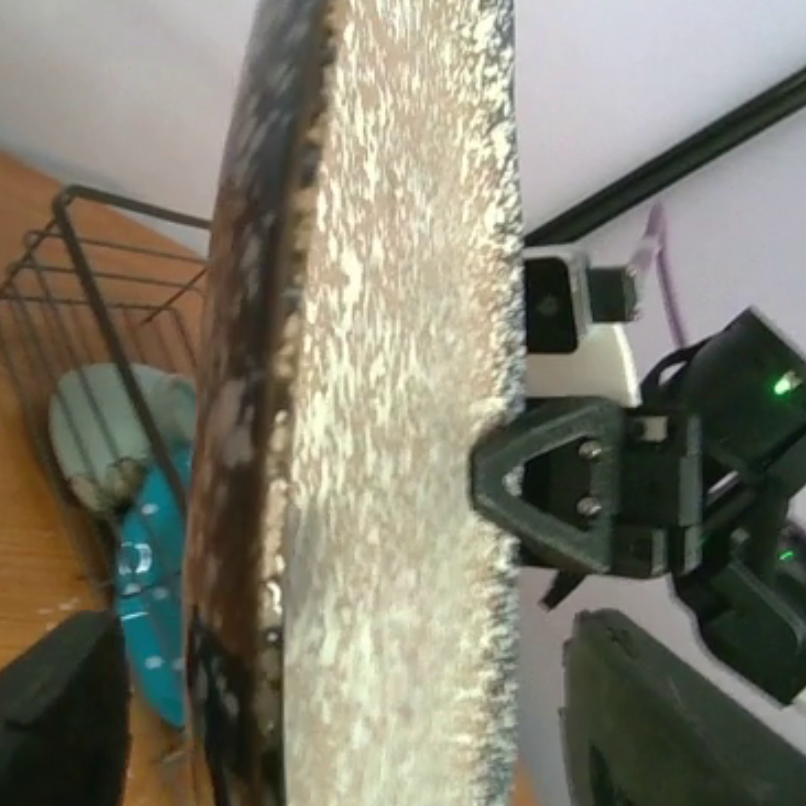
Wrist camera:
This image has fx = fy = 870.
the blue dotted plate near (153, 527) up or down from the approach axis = down
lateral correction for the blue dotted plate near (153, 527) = left
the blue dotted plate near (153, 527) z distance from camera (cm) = 50.9
